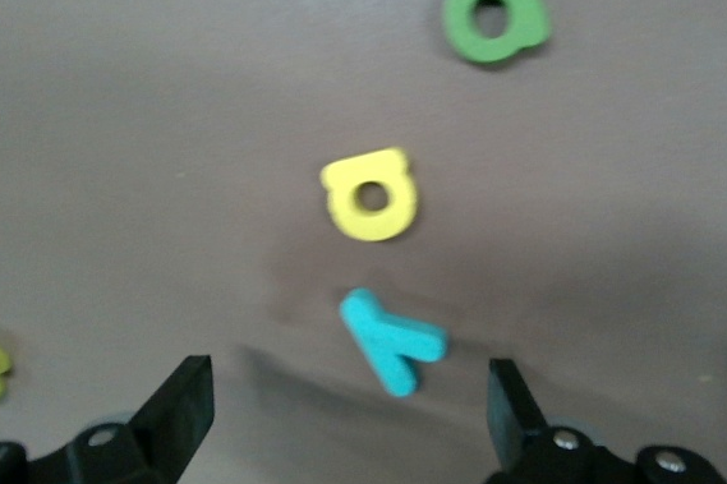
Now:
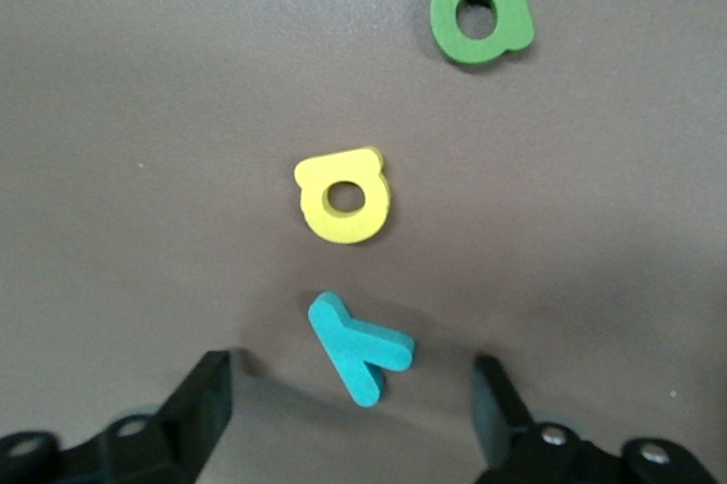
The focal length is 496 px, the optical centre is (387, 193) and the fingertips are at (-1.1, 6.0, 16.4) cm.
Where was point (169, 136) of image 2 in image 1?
[203, 146]
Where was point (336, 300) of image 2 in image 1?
[368, 296]
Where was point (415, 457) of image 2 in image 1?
[452, 445]
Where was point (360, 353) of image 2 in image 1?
[392, 345]
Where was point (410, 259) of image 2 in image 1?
[439, 254]
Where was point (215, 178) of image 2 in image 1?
[248, 183]
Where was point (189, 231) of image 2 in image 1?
[225, 235]
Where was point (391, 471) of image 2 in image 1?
[428, 459]
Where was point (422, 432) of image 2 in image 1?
[457, 420]
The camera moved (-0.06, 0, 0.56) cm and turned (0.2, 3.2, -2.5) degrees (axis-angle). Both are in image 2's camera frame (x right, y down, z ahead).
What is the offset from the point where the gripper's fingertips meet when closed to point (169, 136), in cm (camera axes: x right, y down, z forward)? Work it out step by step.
Match in image 1: (203, 146)
Lens distortion: small
With the camera's turn undone = (203, 146) rotated by (-0.2, -3.2, 2.5) degrees = (173, 138)
Disparity in x = 173 − 169 = 4 px, too small to triangulate
Depth ≈ 14.7 cm
Right of the camera = (x − centre x) × depth / focal length = (169 − 387) × 14.7 / 496 = -6.5 cm
Down from the camera = (y − centre y) × depth / focal length = (136 − 193) × 14.7 / 496 = -1.7 cm
Offset = (right, down, depth) − fingertips = (-6.5, -1.7, 14.7) − (-1.1, 6.0, 16.4) = (-5.4, -7.7, -1.7) cm
Between the fingers? no
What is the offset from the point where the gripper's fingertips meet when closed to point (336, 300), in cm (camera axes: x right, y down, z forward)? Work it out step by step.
Match in image 1: (368, 296)
Lens distortion: small
With the camera's turn undone = (368, 296) rotated by (-0.2, -3.2, 2.5) degrees = (336, 297)
Disparity in y = 297 − 300 = -3 px, too small to triangulate
Depth ≈ 14.6 cm
Right of the camera = (x − centre x) × depth / focal length = (336 − 387) × 14.6 / 496 = -1.5 cm
Down from the camera = (y − centre y) × depth / focal length = (300 − 193) × 14.6 / 496 = 3.1 cm
Offset = (right, down, depth) − fingertips = (-1.5, 3.1, 14.6) − (-1.1, 6.0, 16.4) = (-0.4, -2.9, -1.8) cm
Between the fingers? no
